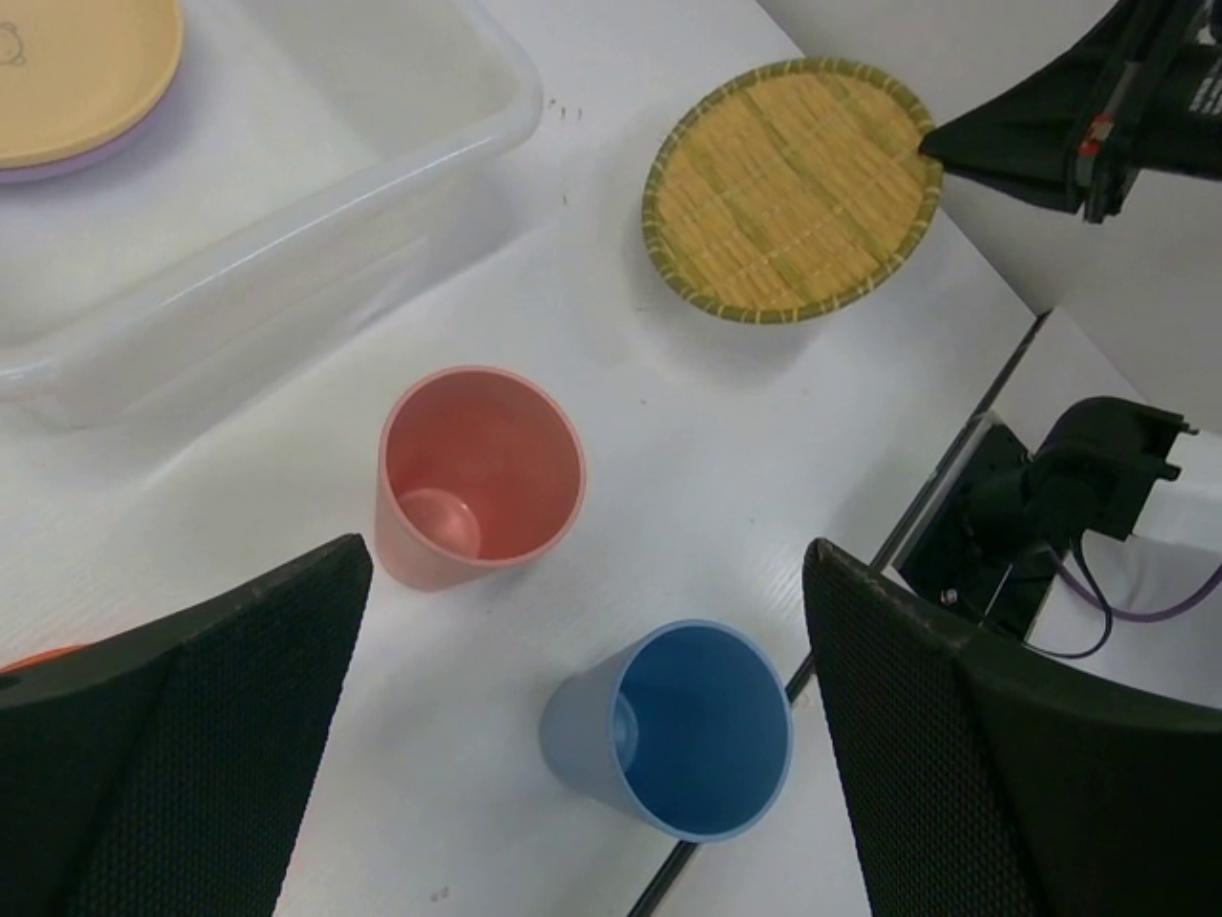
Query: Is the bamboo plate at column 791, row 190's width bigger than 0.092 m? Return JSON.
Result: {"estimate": true}
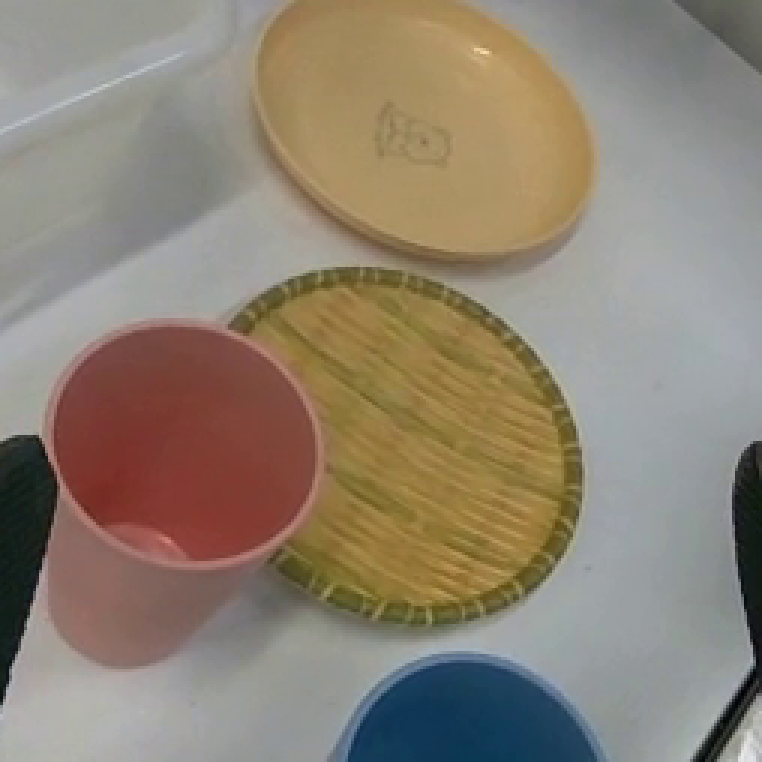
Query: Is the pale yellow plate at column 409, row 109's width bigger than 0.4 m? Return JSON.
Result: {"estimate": false}
